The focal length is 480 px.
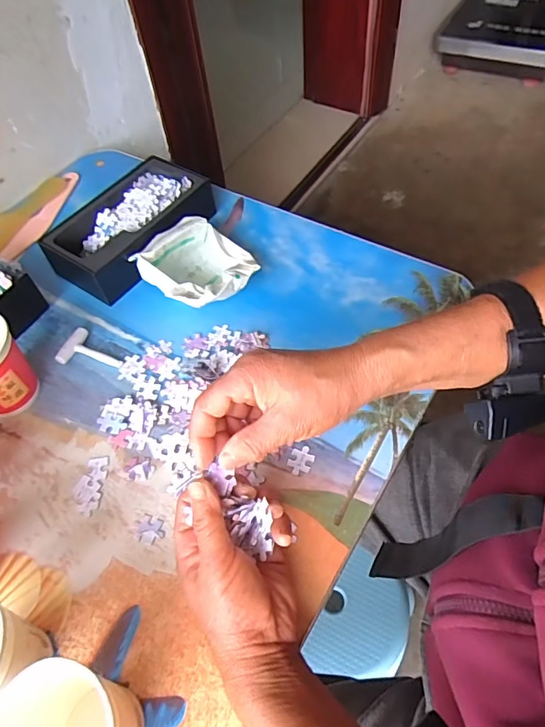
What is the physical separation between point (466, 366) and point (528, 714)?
0.645 feet

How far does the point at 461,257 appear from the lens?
1.175 metres

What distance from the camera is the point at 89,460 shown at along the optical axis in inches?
16.68

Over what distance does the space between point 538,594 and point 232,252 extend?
0.421 m

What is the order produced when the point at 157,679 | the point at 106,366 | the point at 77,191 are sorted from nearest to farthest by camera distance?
the point at 157,679 < the point at 106,366 < the point at 77,191

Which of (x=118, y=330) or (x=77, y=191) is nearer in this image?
(x=118, y=330)

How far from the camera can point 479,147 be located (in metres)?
1.430

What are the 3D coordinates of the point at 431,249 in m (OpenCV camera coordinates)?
(0.396, -0.285, 1.204)

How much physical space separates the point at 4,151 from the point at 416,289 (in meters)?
0.522

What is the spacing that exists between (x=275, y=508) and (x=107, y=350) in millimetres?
258

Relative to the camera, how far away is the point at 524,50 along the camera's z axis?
146.1 centimetres

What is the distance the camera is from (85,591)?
0.365m

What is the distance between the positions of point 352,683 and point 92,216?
54.2 centimetres

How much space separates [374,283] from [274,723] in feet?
1.304

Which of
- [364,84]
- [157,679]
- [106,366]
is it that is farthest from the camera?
[364,84]

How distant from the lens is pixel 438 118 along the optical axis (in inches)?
59.07

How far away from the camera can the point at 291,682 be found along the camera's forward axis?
0.290m

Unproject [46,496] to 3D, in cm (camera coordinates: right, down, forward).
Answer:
(-19.1, 11.2, 40.7)

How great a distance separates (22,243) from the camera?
586 mm

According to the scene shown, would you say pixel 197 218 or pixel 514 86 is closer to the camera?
pixel 197 218

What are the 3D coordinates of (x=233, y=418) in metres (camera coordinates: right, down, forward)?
(-0.029, 0.041, 0.359)

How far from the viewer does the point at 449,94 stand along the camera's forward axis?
1.562 m

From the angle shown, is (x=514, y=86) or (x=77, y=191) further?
(x=514, y=86)
